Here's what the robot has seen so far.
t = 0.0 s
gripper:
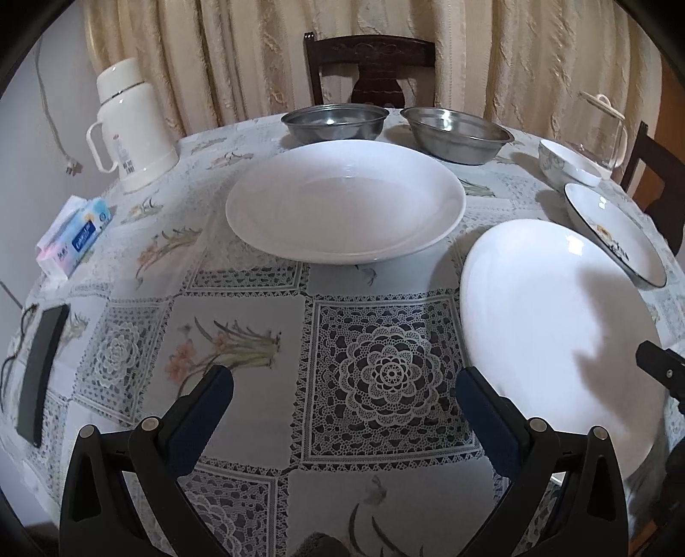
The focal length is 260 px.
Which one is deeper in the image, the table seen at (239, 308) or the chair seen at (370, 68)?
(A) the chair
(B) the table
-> A
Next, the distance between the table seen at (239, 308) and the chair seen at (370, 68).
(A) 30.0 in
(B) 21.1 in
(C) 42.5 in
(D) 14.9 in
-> A
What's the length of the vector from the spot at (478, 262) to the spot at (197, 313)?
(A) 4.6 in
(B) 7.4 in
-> B
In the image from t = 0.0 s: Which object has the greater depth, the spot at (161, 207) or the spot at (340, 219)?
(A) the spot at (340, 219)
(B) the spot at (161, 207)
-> B
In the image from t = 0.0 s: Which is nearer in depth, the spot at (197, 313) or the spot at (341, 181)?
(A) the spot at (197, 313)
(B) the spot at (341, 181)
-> A
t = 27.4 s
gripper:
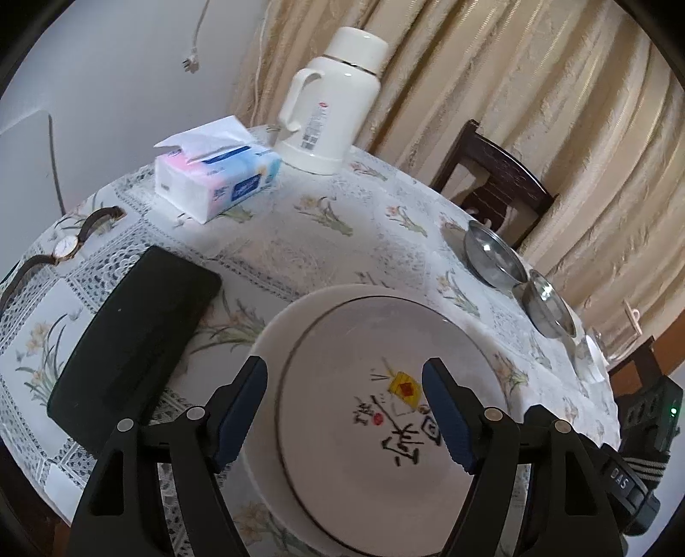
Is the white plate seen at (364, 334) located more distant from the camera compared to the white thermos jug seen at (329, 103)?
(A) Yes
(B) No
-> B
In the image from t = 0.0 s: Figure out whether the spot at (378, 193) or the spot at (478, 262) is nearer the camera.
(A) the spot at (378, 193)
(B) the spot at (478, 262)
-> B
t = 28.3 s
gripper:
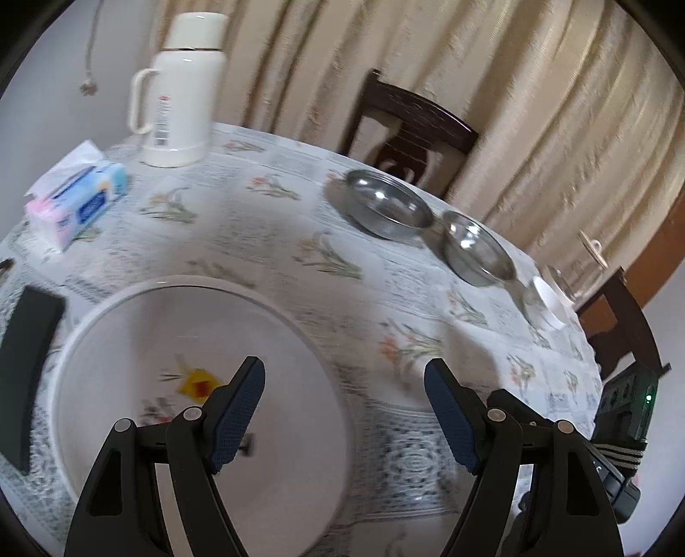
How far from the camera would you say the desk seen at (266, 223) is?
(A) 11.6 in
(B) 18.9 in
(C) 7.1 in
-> A
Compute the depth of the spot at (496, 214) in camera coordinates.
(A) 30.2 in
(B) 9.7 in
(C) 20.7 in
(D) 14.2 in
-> A
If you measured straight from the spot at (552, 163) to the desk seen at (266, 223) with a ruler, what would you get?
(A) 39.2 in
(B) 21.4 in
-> A
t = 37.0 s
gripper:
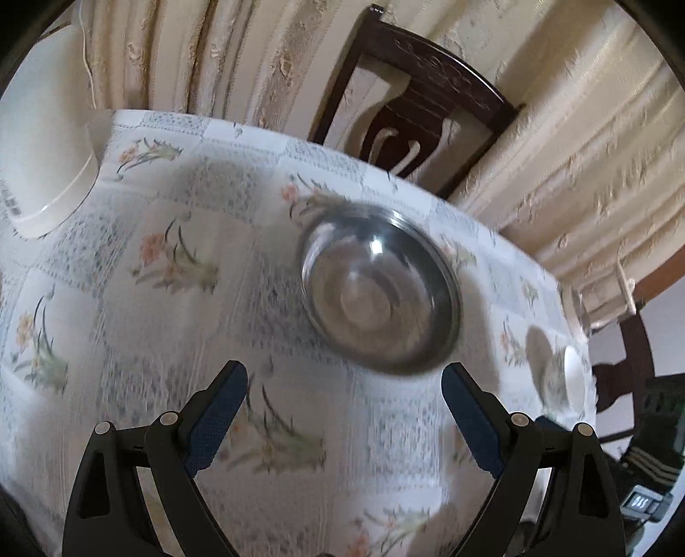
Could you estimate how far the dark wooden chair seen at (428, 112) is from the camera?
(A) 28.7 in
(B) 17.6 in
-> B
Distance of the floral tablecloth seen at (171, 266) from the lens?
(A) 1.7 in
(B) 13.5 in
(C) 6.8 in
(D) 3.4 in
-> C
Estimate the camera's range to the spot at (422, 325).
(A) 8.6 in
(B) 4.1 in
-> A
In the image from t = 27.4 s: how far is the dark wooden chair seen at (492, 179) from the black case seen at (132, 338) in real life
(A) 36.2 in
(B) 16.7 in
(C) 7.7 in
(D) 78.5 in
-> A
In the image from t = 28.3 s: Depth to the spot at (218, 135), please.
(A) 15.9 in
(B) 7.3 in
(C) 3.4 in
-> A
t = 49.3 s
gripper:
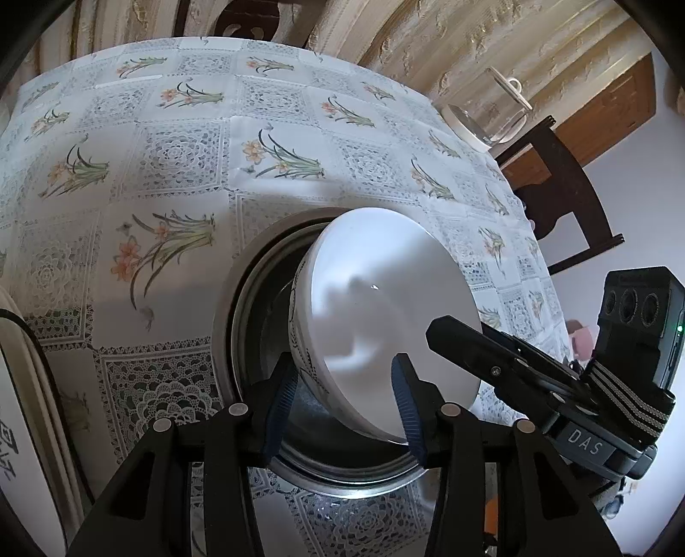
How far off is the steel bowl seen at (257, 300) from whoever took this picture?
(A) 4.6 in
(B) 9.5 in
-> A
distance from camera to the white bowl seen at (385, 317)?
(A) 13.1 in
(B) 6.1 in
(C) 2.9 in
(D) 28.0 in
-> B
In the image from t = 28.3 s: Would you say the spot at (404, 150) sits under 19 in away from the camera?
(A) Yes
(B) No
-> B
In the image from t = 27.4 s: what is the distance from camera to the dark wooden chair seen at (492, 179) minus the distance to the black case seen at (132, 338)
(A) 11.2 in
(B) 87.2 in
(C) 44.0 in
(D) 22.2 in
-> D
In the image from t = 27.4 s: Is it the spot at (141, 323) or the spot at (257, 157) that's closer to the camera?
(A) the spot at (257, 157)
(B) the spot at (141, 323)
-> B
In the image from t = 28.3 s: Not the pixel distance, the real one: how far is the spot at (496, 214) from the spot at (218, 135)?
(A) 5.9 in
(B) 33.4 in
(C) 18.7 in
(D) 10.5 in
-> B
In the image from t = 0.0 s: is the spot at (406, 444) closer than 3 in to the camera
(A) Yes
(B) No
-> B
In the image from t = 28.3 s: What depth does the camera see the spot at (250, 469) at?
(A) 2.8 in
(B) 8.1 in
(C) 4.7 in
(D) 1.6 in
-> C
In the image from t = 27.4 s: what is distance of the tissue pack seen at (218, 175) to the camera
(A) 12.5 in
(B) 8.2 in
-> B
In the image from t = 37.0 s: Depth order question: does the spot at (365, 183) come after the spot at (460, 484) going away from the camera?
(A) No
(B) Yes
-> B
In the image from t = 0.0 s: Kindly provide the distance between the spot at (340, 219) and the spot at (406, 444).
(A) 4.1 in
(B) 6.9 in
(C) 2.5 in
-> B
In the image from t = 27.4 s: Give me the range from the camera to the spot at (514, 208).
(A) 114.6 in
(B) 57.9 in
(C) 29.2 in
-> C
